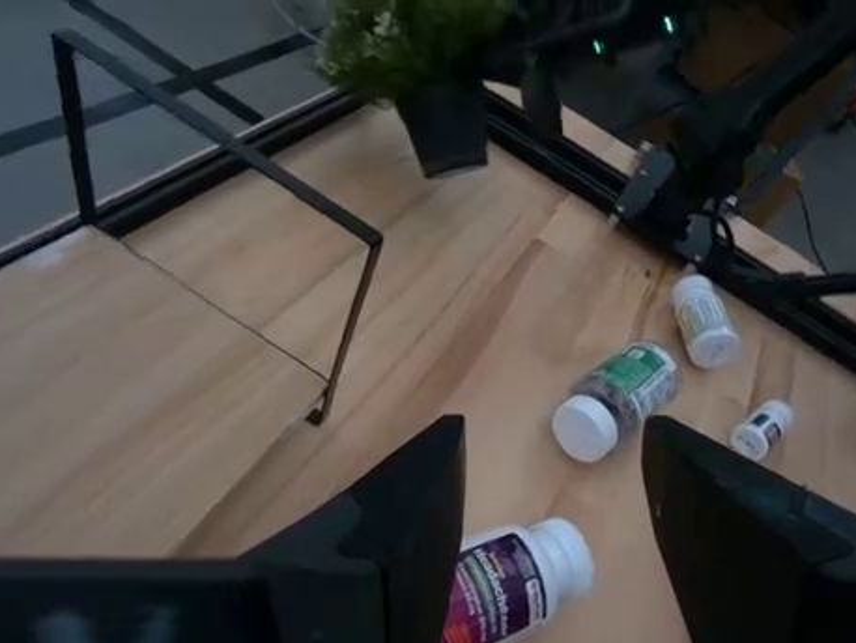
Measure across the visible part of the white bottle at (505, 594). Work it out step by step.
True span ≈ 6.3 cm
Opposite edges: (475, 534), (526, 636)
Span in the image = √((526 − 475)² + (636 − 534)²) = 114 px
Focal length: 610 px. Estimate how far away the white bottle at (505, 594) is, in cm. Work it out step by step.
Depth = focal length × true span ÷ span in the image = 610 × 6.3 ÷ 114 = 33.7 cm
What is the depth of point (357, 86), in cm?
55.6
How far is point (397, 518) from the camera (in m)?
0.067
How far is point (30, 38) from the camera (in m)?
1.754
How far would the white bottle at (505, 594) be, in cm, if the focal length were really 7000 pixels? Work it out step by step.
Depth = focal length × true span ÷ span in the image = 7000 × 6.3 ÷ 114 = 386.8 cm
